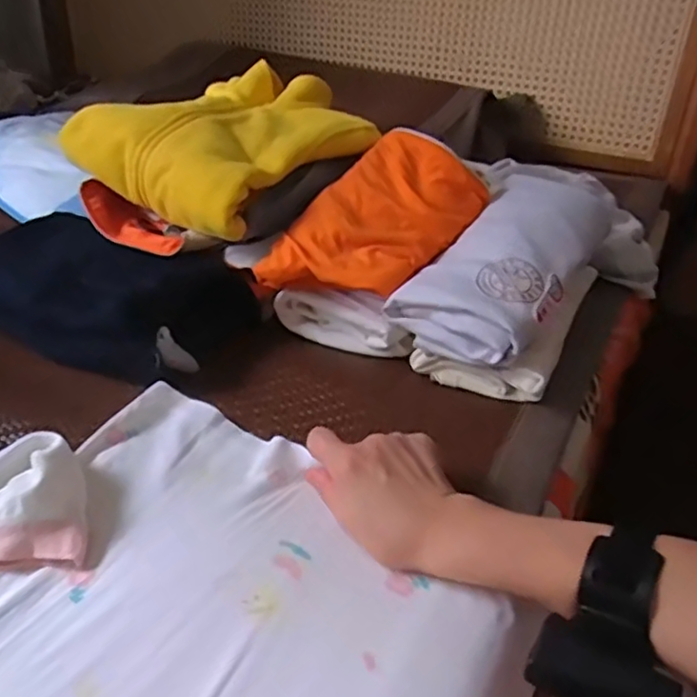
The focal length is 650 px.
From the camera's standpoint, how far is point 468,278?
55.2 centimetres

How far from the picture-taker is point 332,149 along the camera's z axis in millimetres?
662

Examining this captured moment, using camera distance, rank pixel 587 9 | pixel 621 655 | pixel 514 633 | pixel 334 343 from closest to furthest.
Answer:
1. pixel 621 655
2. pixel 514 633
3. pixel 334 343
4. pixel 587 9

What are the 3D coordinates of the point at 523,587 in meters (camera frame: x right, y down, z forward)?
(0.101, 0.138, 0.376)

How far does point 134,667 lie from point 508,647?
217mm

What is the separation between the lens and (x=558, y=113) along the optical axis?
3.367ft

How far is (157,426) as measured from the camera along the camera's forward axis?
0.517 metres

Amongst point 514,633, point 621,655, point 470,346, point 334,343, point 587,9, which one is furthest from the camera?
point 587,9

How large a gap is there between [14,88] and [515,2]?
2.914 feet

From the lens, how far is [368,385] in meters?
0.583

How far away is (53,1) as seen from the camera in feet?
4.327

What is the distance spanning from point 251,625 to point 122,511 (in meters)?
0.129

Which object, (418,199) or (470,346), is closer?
(470,346)

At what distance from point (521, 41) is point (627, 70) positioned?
0.546ft

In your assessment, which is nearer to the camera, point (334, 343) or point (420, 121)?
point (334, 343)

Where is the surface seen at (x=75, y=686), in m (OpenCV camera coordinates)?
(-0.148, 0.183, 0.352)

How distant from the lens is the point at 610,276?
0.718 m

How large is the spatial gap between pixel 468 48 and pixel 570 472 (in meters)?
0.791

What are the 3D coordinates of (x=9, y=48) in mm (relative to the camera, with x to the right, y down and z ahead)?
(-684, -605, 1312)

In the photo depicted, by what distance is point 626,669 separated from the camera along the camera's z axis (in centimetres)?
33.1

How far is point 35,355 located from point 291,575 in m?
0.334

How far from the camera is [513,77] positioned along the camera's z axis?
3.404 feet

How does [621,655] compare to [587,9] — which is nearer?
[621,655]
